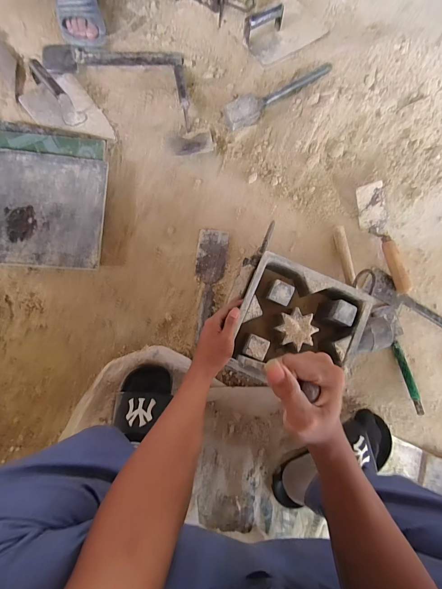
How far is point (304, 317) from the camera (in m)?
0.527
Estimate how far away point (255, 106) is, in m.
0.682
